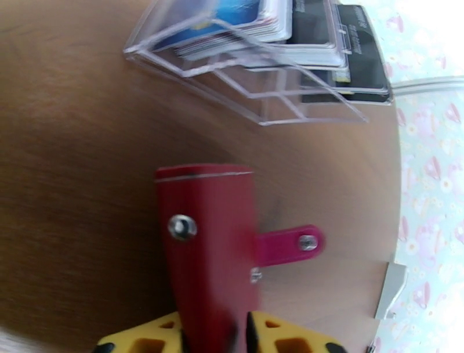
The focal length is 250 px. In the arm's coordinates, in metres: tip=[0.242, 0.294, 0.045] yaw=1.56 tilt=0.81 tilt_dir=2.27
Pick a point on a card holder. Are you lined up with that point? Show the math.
Card holder: at (209, 249)
Going straight down, the gripper lands at: (188, 286)
Error right in the picture ≈ -0.023 m (measured parallel to the ground, though from here the point appears right of the landing spot)
Error up in the picture ≈ 0.035 m
Picture right, in the arm's axes = (cos(yaw), sin(yaw)) = (cos(1.56), sin(1.56)) = (0.011, 1.000)
Picture up, in the arm's axes = (-sin(yaw), cos(yaw)) = (-1.000, 0.011)
Move = error right × picture right + error up × picture up = -0.023 × (0.011, 1.000) + 0.035 × (-1.000, 0.011) = (-0.035, -0.023) m
Goal = tip + move = (0.242, 0.294) + (-0.035, -0.023) = (0.207, 0.271) m
Distance to move = √((-0.035)² + (-0.023)²) = 0.042 m
Lined up (within 0.02 m)? 0.042 ≥ 0.02, so no
